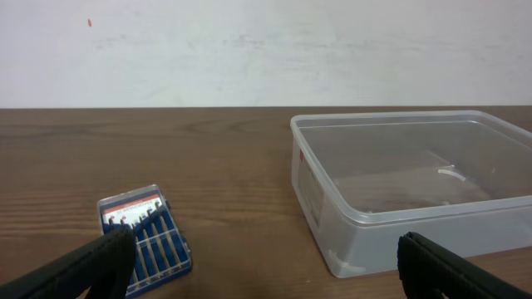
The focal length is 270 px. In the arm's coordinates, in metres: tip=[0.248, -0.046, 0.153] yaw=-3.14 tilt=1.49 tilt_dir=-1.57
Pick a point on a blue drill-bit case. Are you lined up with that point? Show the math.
Blue drill-bit case: at (135, 210)
Going straight down, the gripper lands: below the image
Offset right in the image ~ -0.148 m
Offset up in the image ~ 0.171 m
Image right, in the arm's axes = (cos(yaw), sin(yaw)) = (cos(-3.14), sin(-3.14)) = (-1.000, -0.002)
Image up, in the arm's axes = (-sin(yaw), cos(yaw)) = (0.002, -1.000)
Move = offset right * image right + offset up * image up = -0.148 * (-1.000, -0.002) + 0.171 * (0.002, -1.000) = (0.148, -0.171) m
Goal = tip + move = (0.248, -0.046) + (0.148, -0.171) = (0.396, -0.217) m
Length of the move = sqrt(0.148**2 + (-0.171)**2) = 0.226 m
Lined up (within 0.02 m)? 0.226 >= 0.02, so no
